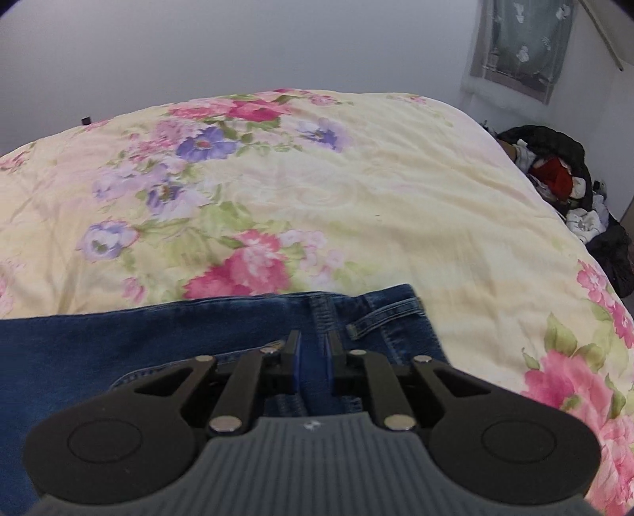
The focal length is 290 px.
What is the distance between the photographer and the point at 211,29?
1.166m

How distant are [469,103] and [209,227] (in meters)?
1.994

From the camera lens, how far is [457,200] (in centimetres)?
32.6

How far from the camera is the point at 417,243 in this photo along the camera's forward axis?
10.75 inches

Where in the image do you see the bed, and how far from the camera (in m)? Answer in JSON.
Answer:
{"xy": [357, 191], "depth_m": 0.322}

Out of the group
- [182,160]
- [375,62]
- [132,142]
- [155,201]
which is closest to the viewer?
[155,201]

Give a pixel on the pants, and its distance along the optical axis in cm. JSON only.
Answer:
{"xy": [159, 349], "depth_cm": 19.2}

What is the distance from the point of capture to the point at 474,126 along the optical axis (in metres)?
0.497

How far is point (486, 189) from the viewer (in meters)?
0.354

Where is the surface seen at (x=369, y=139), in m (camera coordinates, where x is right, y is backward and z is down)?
(0.088, -0.432, -0.200)

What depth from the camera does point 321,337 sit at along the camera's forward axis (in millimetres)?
198

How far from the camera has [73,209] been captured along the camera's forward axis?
12.05 inches

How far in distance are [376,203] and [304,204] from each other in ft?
0.251

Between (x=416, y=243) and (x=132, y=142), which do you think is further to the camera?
(x=132, y=142)

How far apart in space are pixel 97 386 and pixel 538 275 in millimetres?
422

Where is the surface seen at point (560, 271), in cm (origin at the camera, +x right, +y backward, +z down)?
(27.9, -24.9, 0.6)

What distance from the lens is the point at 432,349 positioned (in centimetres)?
18.0

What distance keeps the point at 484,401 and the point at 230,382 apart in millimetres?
66

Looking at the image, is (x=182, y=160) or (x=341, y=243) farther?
(x=182, y=160)
